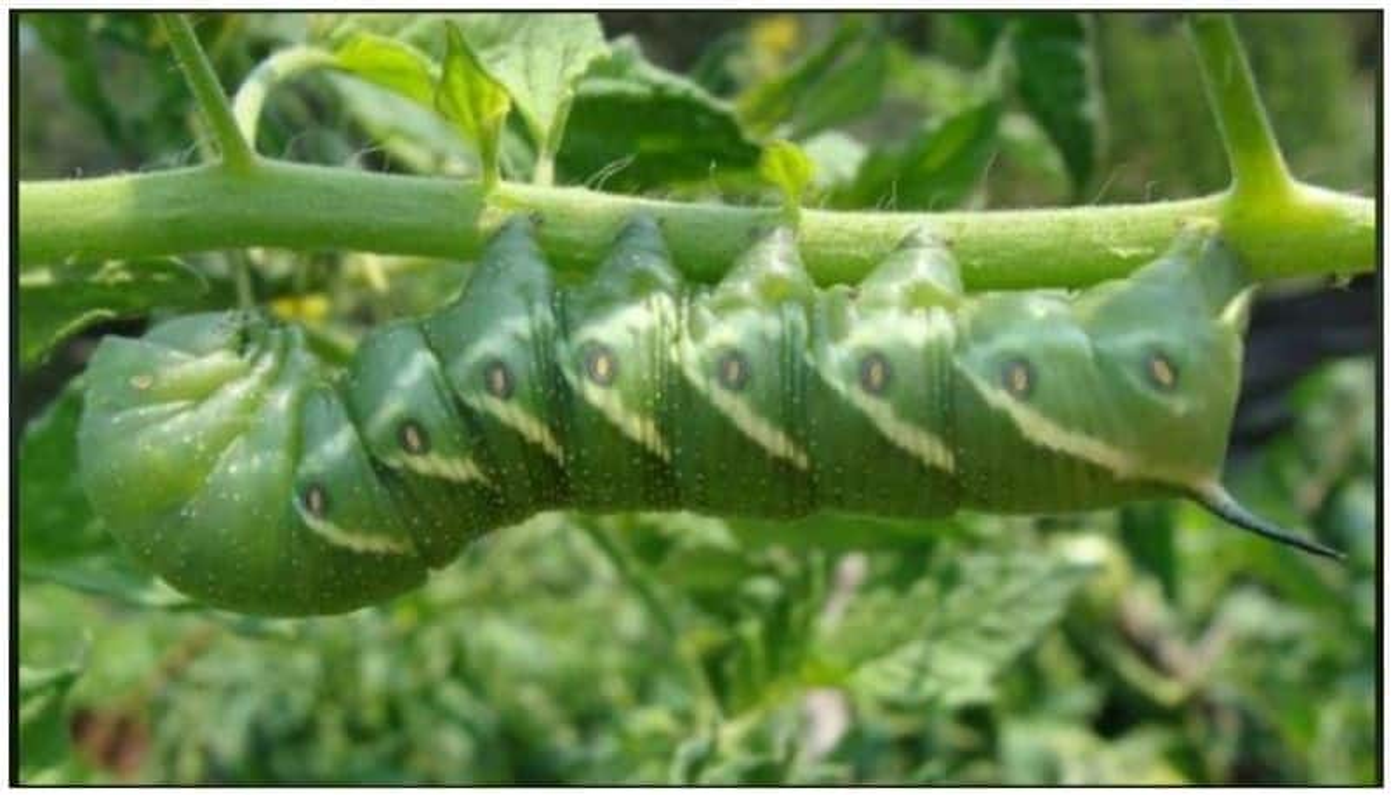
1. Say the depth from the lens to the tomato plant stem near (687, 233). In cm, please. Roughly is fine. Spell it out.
Twenty centimetres
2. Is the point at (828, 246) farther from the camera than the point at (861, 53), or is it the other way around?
The point at (861, 53)
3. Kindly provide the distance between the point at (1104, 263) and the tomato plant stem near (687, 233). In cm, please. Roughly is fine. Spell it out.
Three centimetres
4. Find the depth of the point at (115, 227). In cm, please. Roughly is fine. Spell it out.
Twenty centimetres
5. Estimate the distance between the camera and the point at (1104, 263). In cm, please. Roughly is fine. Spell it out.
Twenty centimetres
